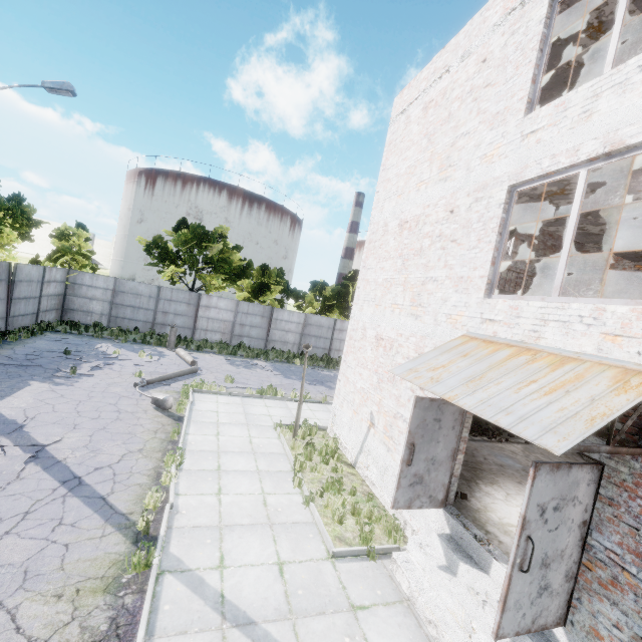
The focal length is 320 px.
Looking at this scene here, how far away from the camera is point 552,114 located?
5.54 m

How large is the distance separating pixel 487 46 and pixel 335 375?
18537 mm

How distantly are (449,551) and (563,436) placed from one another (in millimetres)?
3766

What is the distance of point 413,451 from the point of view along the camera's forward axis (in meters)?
5.84

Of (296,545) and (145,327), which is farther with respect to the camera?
(145,327)

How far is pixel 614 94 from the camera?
4.66 metres

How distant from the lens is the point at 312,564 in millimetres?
5852

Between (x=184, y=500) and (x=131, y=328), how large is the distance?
20.6 m

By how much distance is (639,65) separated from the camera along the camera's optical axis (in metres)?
4.42

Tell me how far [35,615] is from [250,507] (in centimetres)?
362

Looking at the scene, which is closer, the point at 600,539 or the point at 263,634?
the point at 600,539

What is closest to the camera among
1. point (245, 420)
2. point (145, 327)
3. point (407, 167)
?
point (407, 167)

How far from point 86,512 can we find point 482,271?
29.2 ft

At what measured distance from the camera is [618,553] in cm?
376

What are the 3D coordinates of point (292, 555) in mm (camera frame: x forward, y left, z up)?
(5965, 531, -4352)

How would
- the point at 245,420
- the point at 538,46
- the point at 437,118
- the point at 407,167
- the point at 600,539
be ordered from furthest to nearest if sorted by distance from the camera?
the point at 245,420, the point at 407,167, the point at 437,118, the point at 538,46, the point at 600,539

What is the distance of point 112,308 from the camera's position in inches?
919

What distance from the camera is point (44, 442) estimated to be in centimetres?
786

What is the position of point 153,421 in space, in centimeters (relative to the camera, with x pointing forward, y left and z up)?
(1020, 530, -320)

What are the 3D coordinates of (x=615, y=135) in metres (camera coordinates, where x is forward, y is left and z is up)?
(4.55, -4.17, 2.62)

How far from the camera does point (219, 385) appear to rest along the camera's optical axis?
14906 millimetres

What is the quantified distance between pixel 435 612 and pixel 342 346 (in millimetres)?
24553

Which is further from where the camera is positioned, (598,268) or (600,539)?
(598,268)
